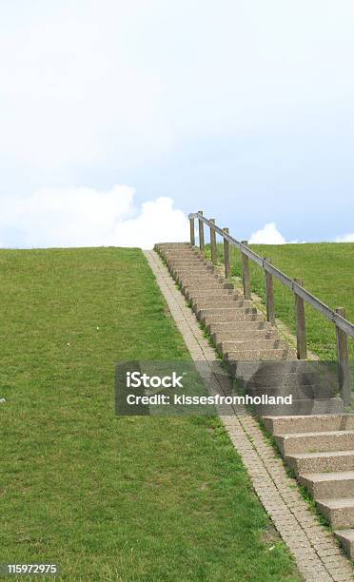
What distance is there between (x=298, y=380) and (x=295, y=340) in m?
2.82

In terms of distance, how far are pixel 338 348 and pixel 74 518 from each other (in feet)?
17.0

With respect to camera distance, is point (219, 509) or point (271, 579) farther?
point (219, 509)

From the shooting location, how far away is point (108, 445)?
10055mm

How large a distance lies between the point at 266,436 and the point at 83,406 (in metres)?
3.07

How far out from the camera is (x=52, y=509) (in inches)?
334

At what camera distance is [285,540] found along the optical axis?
7.97 m

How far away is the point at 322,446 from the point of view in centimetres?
993

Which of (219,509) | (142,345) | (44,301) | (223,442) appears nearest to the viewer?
(219,509)

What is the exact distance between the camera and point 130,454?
9.80 meters

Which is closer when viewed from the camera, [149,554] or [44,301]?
[149,554]

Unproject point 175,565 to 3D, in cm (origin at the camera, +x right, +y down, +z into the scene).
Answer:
(-2, 297, 744)

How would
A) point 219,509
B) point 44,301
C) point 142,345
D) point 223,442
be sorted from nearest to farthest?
point 219,509
point 223,442
point 142,345
point 44,301

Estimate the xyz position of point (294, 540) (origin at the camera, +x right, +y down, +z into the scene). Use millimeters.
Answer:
(1367, 2906, 7988)

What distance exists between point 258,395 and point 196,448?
2.20 metres

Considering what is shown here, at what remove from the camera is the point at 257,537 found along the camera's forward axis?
794cm

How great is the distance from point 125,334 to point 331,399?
219 inches

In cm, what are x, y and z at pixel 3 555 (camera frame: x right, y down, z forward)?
(-193, 294, 762)

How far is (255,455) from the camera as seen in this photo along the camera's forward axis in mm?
9969

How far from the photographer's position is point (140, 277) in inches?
872

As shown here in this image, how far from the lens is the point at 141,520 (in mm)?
8211

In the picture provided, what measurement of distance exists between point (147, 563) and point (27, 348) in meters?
7.93

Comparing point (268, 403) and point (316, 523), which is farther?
point (268, 403)
